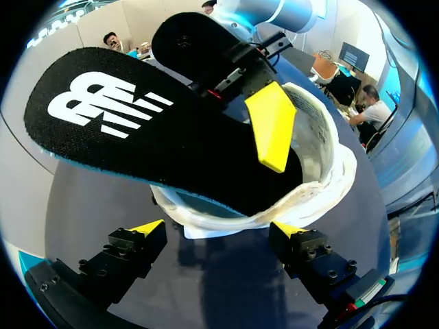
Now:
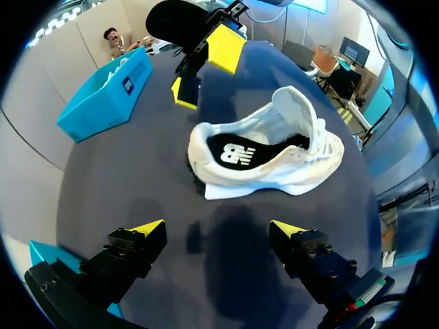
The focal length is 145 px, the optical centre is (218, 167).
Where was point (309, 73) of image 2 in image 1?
[309, 80]
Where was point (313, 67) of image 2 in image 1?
[313, 73]
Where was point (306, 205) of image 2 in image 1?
hidden
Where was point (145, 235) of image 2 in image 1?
on the gripper
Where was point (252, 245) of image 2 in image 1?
[243, 287]
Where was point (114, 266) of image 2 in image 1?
on the gripper
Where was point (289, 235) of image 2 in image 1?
on the gripper
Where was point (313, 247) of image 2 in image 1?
on the gripper
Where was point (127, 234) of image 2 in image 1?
on the gripper
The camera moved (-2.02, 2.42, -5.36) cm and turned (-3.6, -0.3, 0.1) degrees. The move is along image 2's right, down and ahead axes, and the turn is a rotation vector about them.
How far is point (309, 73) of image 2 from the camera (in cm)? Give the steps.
Match in image 1: (309, 80)
Lens distortion: too large to triangulate
Depth by eye: about 97.7 cm
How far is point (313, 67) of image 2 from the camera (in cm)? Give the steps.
Match in image 1: (313, 73)
Lens distortion: too large to triangulate
Depth by eye: about 100.1 cm
